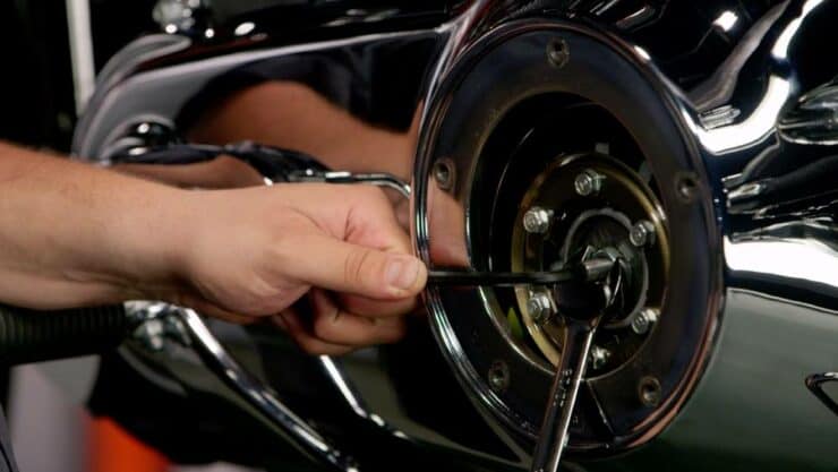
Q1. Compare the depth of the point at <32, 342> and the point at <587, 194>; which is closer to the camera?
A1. point at <587, 194>

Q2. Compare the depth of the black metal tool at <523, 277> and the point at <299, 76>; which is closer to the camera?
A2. black metal tool at <523, 277>

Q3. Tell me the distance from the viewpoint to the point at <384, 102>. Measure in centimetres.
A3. 94.6

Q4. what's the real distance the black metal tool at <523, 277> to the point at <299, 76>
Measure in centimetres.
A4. 20.6

